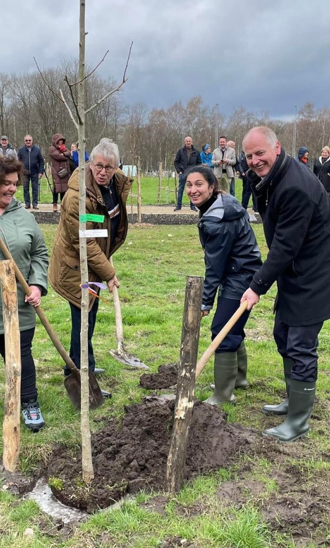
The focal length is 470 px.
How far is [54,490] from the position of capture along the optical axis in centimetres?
298

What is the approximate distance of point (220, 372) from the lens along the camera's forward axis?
4.16 m

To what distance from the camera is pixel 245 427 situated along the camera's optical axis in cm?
379

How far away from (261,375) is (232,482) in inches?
75.9

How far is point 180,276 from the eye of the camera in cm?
891

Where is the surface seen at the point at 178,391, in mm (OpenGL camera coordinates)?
(84, -746, -3008)

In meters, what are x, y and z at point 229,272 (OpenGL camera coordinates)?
(0.57, 0.01, -4.16)

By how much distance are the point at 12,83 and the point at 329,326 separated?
42161 mm

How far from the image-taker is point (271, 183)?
11.2 ft

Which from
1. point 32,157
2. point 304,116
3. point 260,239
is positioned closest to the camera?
point 260,239

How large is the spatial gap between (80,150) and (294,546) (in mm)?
2410

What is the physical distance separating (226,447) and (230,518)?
0.72m

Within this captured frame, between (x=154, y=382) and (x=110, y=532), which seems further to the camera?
(x=154, y=382)

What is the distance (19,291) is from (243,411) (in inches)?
85.2

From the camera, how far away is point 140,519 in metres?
2.73

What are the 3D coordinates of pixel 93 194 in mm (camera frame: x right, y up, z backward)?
(-574, 640, -3814)

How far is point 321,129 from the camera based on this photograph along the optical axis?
5953cm

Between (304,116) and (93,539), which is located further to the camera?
(304,116)

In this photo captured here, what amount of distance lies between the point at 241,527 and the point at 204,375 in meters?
2.34

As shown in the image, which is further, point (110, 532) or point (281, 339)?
point (281, 339)

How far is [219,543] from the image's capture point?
8.31 feet

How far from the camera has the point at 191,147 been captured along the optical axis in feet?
50.8

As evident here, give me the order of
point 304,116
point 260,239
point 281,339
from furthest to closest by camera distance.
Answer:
point 304,116 → point 260,239 → point 281,339
